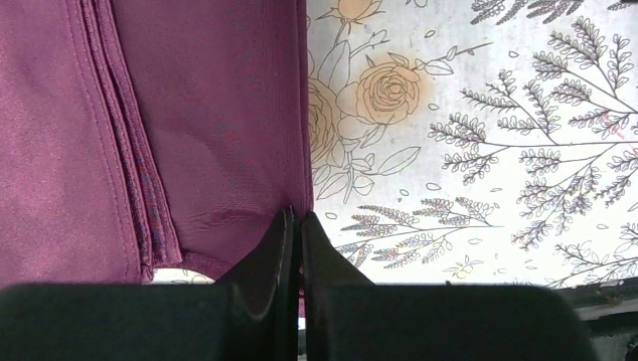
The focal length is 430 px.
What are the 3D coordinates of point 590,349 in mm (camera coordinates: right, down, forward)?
(20, 12, 32)

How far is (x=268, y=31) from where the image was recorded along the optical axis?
0.153m

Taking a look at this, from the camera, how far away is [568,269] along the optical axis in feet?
0.721

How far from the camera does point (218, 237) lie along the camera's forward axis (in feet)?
0.621

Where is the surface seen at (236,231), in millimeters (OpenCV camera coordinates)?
(-35, 22, 187)

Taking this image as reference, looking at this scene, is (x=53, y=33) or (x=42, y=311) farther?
(x=53, y=33)

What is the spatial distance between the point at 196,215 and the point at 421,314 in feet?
0.542

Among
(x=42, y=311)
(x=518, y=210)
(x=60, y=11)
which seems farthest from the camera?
(x=518, y=210)

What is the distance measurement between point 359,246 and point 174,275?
3.51 inches

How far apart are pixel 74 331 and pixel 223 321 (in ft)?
0.036

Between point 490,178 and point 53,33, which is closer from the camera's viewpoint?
point 53,33

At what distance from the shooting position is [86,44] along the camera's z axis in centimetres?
15.7

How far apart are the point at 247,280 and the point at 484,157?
0.142 meters

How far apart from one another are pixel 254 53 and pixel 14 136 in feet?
0.339

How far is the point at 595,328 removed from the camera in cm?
23.3

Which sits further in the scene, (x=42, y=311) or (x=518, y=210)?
(x=518, y=210)

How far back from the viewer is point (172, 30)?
160mm

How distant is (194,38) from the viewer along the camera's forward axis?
0.527 feet

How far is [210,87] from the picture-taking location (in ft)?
0.546

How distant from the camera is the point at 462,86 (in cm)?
18.0

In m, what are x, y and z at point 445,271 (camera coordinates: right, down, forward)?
(0.062, 0.044, 0.216)

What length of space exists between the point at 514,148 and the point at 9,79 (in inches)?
8.26

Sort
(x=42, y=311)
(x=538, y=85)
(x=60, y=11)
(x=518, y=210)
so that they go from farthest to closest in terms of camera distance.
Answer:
(x=518, y=210) > (x=538, y=85) > (x=60, y=11) > (x=42, y=311)
